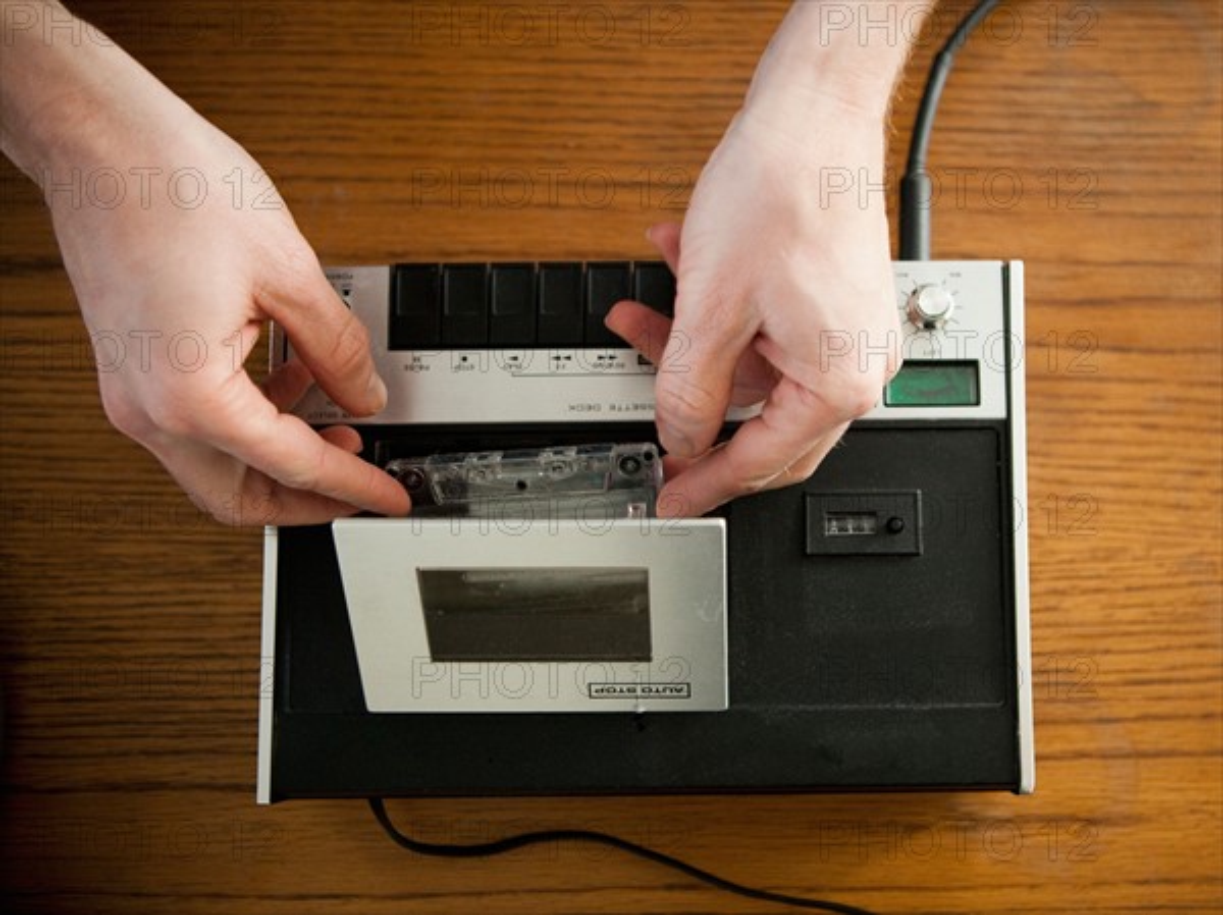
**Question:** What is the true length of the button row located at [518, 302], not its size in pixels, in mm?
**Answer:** about 108 millimetres

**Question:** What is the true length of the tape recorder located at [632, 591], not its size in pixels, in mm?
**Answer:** about 286 millimetres

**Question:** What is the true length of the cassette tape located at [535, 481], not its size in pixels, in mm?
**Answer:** about 99 millimetres

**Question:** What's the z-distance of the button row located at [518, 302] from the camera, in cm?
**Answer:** about 67.0 centimetres

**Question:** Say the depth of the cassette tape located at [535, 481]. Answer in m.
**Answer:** about 0.647 metres

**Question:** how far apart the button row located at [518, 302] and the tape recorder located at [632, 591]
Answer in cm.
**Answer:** about 12.7 centimetres

